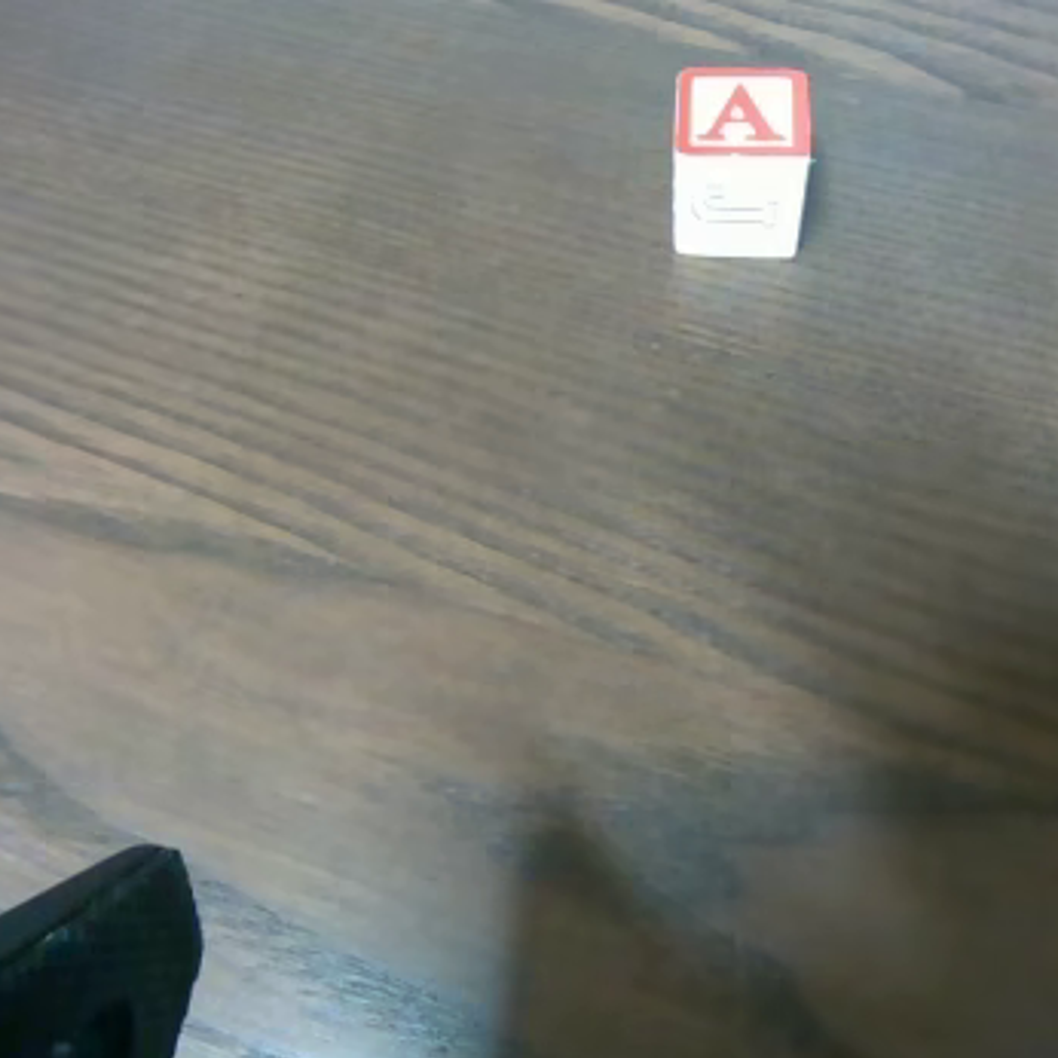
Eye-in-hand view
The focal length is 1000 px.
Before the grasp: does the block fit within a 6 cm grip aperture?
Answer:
yep
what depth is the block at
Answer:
approx. 21.6 cm
